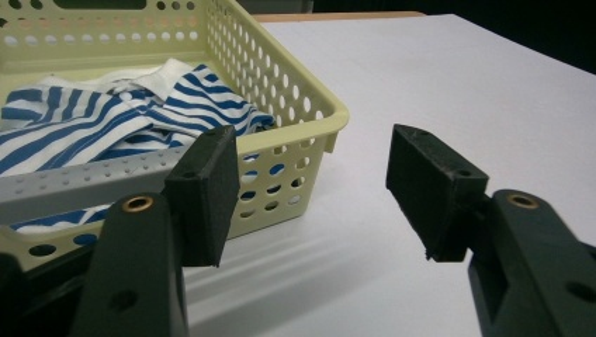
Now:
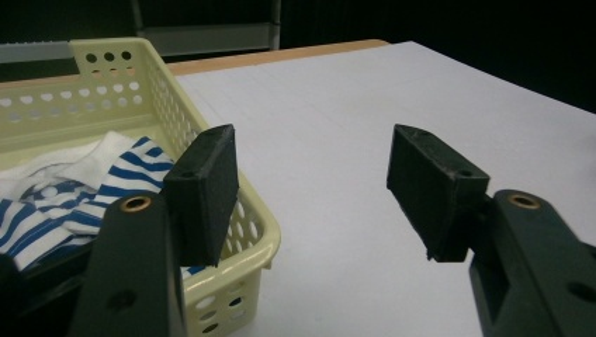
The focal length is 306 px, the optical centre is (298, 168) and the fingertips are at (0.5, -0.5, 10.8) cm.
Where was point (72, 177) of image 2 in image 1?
[145, 86]
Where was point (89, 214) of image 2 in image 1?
[162, 114]
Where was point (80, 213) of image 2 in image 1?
[154, 112]
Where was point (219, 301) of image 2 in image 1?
[286, 174]
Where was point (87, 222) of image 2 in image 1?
[161, 120]
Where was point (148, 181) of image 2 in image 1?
[207, 99]
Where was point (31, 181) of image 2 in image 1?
[111, 85]
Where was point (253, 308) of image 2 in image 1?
[307, 197]
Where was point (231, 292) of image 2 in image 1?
[297, 167]
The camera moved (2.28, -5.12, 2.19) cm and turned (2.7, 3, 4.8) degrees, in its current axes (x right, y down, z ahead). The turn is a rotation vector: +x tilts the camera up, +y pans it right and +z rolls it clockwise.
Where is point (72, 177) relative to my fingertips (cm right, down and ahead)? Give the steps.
In image 1: (145, 86)
Lens distortion: small
Without the rotation = (145, 86) rotated by (-2.7, -3, -4.8) degrees = (120, 113)
Shift in y = 113 - 177 = -64 px
Pixels from centre = 113 - 168 = -55 px
Depth = (focal length * move down - pixels from centre * move ahead) / shift = (306 * (-5.12) - (-55) * 2.19) / (-64) = (-1566.72 - (-120.45)) / (-64) = -1446.27 / (-64) = 22.6 cm
Right of the camera ≈ -16.9 cm
Down from the camera ≈ 0.7 cm
From the fingertips = (right, down, depth) - fingertips = (-16.9, 0.7, 22.6) - (0.5, -0.5, 10.8) = (-17.4, 1.2, 11.8) cm
Would closing now pinch that exact spot? no
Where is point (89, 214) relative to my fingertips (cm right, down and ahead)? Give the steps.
In image 1: (162, 114)
Lens distortion: small
Without the rotation = (162, 114) rotated by (-2.7, -3, -4.8) degrees = (140, 140)
Shift in y = 140 - 214 = -74 px
Pixels from centre = 140 - 168 = -28 px
Depth = (focal length * move down - pixels from centre * move ahead) / shift = (306 * (-5.12) - (-28) * 2.19) / (-74) = (-1566.72 - (-61.32)) / (-74) = -1505.4 / (-74) = 20.3 cm
Right of the camera ≈ -14.0 cm
Down from the camera ≈ 3.1 cm
From the fingertips = (right, down, depth) - fingertips = (-14.0, 3.1, 20.3) - (0.5, -0.5, 10.8) = (-14.5, 3.6, 9.5) cm
Would closing now pinch that exact spot? no
